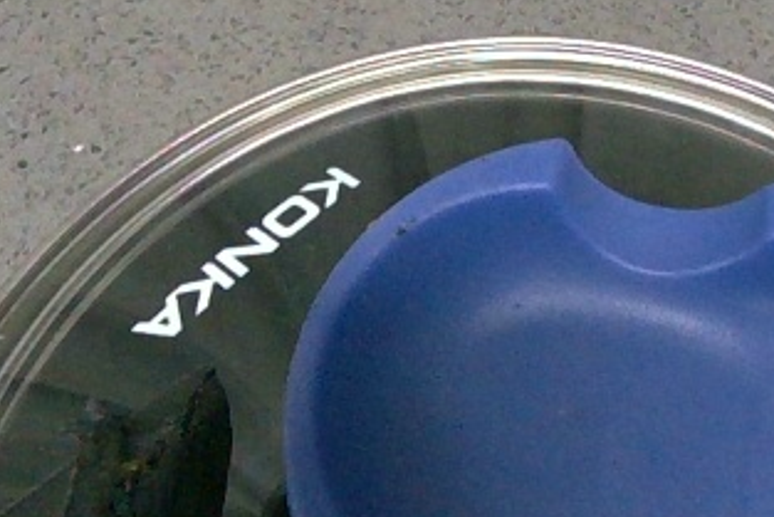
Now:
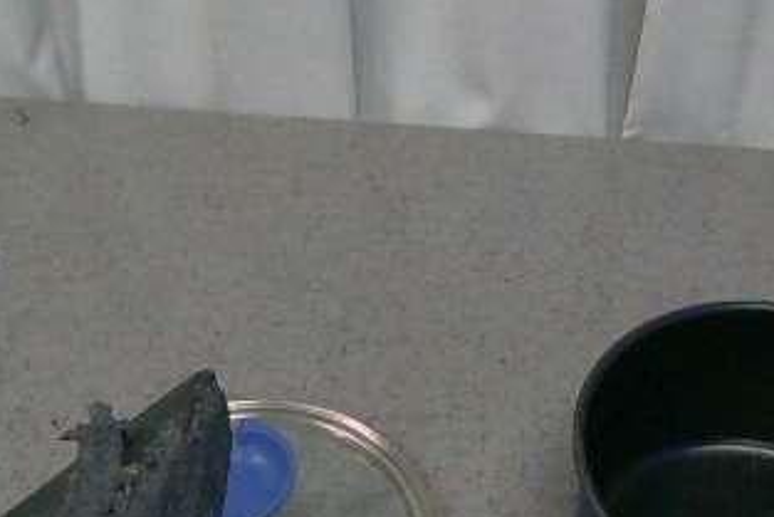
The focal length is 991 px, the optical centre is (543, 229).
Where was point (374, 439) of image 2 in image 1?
out of view
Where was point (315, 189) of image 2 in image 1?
out of view
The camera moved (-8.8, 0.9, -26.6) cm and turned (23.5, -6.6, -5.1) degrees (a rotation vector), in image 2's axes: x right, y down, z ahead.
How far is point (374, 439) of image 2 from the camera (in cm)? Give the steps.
Same point in image 1: out of view, so can't triangulate
Estimated depth ≈ 45.7 cm
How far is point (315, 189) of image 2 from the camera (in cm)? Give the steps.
Same point in image 1: out of view, so can't triangulate
Estimated depth ≈ 65.2 cm
